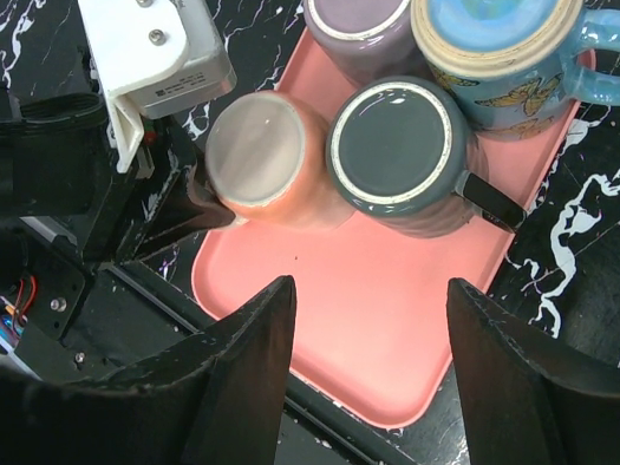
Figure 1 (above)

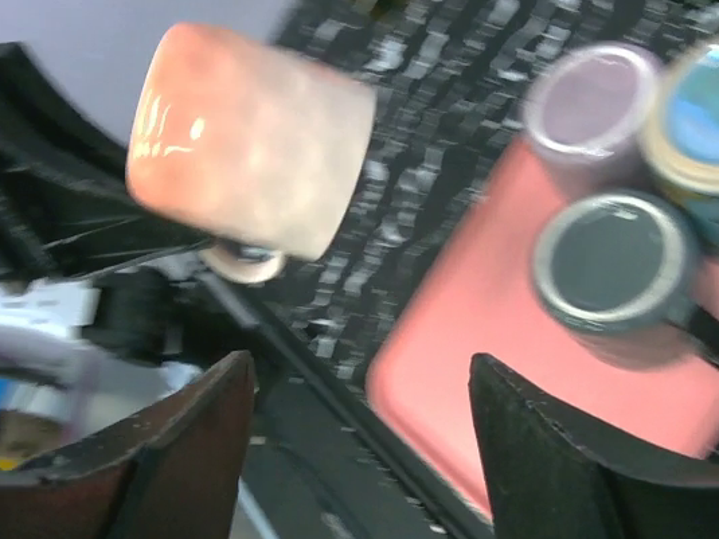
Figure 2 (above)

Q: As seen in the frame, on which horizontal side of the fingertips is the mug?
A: left
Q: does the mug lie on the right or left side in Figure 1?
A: right
